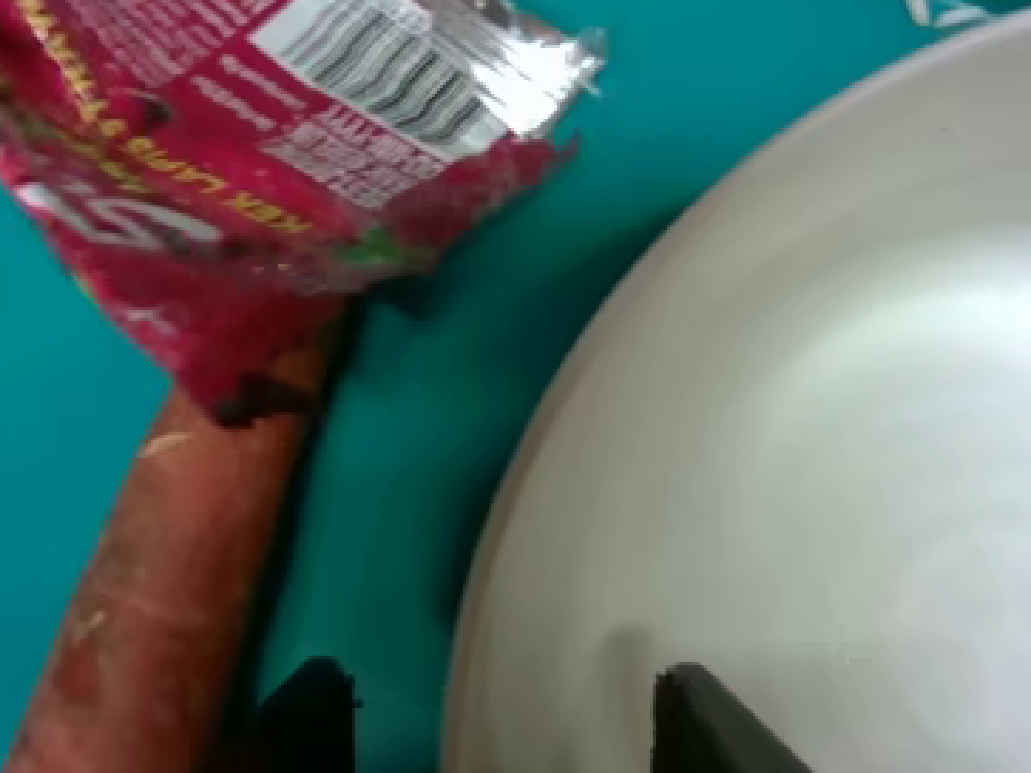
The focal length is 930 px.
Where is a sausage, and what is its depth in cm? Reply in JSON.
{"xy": [126, 703], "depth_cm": 10.0}
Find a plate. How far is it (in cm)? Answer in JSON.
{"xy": [967, 473], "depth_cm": 10.1}
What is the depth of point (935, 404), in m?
0.100
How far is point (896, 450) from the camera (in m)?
0.101
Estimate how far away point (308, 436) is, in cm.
11.4
